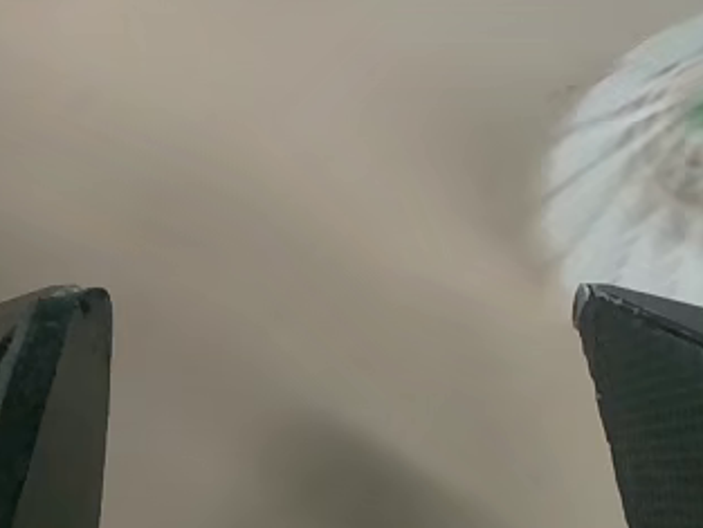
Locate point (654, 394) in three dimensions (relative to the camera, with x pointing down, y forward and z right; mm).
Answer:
(12, 88, 29)

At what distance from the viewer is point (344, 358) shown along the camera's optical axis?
0.139 metres

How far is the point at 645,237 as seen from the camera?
174 mm

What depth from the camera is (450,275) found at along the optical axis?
160mm

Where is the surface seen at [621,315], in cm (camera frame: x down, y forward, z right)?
(0.5, 9.6, 2.8)

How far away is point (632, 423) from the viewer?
9.4 cm

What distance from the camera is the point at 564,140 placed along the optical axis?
7.47 inches

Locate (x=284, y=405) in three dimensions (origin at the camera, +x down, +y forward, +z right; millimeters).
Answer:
(21, 130, -10)

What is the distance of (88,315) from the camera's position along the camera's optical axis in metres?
0.086

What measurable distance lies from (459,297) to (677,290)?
0.042 metres

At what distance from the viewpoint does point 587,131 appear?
0.615 feet

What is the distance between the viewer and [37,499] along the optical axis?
0.065 meters

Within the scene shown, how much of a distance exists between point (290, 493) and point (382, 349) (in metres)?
0.032

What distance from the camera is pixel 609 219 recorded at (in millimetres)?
176
